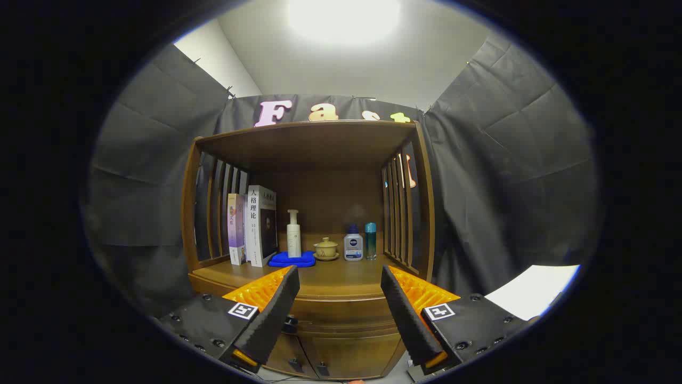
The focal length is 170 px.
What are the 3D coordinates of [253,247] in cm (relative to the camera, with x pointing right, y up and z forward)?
(-25.3, -15.3, 42.0)

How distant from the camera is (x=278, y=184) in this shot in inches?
25.57

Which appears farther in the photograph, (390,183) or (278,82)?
(278,82)

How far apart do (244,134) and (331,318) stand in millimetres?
477

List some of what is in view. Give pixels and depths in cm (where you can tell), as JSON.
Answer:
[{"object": "white pump bottle", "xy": [294, 233], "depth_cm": 52.2}, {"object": "shelf roof", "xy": [314, 133], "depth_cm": 36.7}, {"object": "dark knob", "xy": [291, 321]}, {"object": "small white-and-blue bottle", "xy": [352, 242], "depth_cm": 53.3}, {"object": "wooden cabinet", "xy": [341, 314], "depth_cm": 25.3}, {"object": "blue cloth", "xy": [292, 260], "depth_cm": 46.3}]

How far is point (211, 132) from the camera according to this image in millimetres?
925

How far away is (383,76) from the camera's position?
2.039m

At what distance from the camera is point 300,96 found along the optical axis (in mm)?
1522

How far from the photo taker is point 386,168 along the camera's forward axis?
1.967ft

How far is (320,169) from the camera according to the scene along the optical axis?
0.642m

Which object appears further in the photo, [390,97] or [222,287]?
[390,97]

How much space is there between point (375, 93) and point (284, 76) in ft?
5.247

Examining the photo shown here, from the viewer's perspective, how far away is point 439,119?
4.345 feet

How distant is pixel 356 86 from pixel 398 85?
71.0cm

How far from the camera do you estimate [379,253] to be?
0.608 m

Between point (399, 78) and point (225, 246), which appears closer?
point (225, 246)

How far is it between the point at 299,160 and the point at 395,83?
274.4 cm

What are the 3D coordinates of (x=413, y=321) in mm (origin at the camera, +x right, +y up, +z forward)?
(35, -72, 63)
